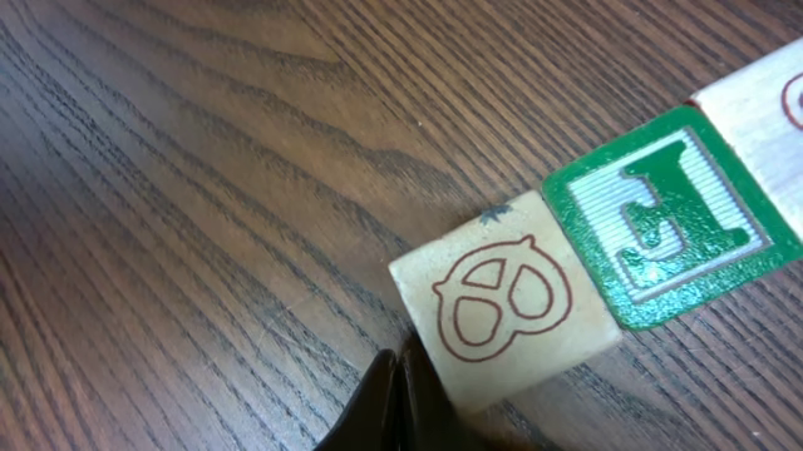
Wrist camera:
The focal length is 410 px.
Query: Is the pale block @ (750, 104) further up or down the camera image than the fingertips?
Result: up
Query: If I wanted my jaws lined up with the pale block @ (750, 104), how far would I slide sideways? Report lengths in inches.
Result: 2.3 inches right
